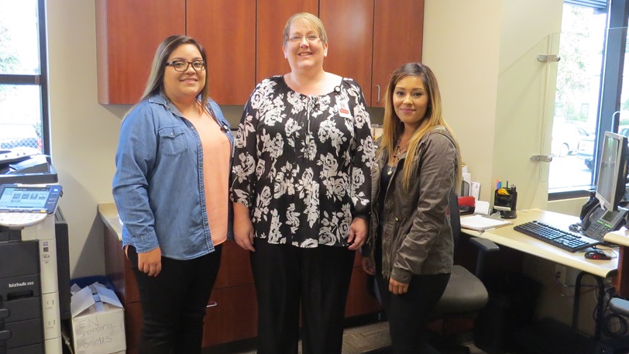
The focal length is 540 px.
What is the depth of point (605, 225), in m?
2.500
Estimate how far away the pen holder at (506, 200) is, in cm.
292.6
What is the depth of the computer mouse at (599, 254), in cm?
224.6
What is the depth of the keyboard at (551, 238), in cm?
247.9
